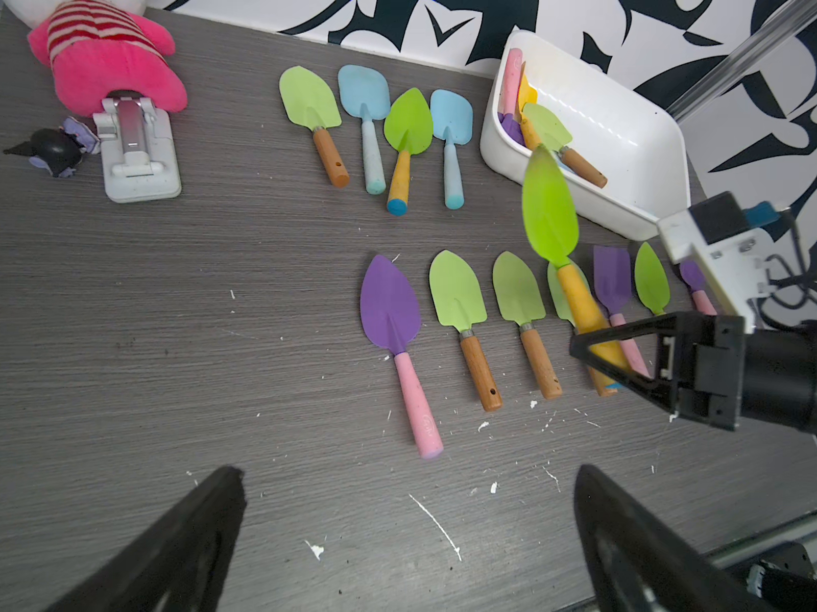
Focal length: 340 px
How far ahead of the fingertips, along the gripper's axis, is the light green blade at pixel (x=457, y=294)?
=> 12.9 inches.
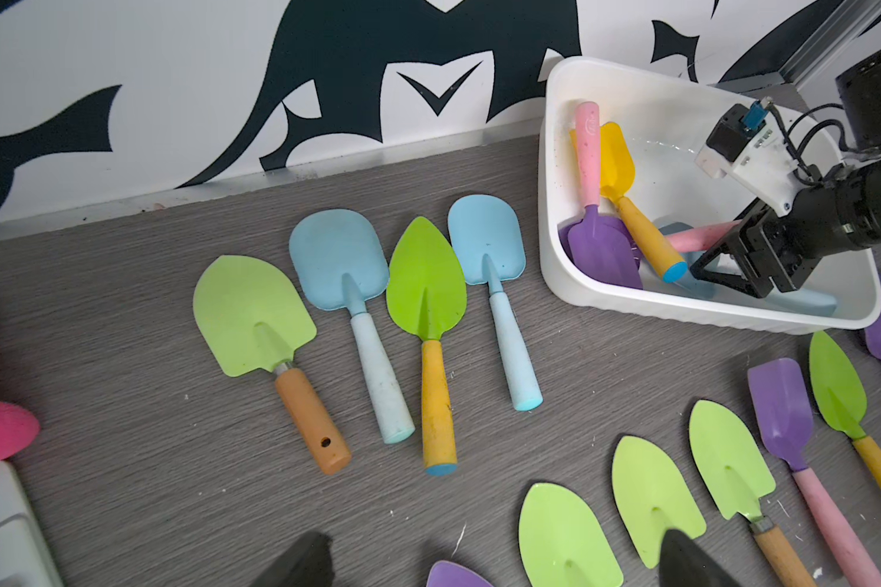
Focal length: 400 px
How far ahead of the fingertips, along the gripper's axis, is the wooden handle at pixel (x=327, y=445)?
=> 6.2 inches.
